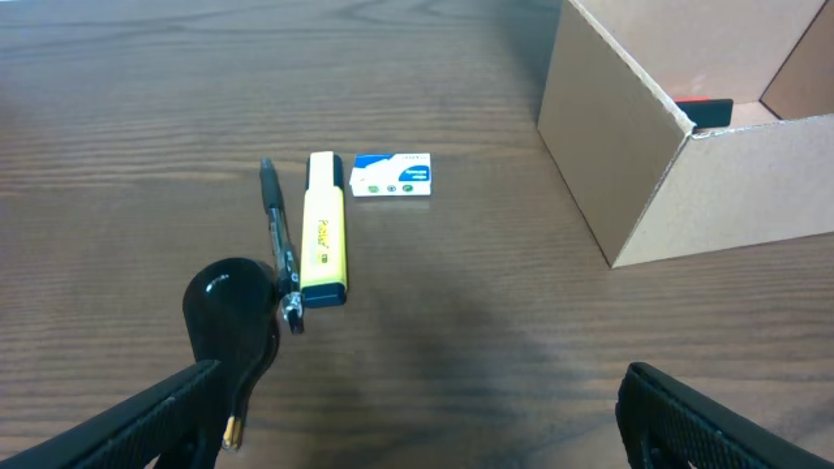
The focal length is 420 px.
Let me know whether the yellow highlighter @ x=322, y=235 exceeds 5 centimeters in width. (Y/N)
N.
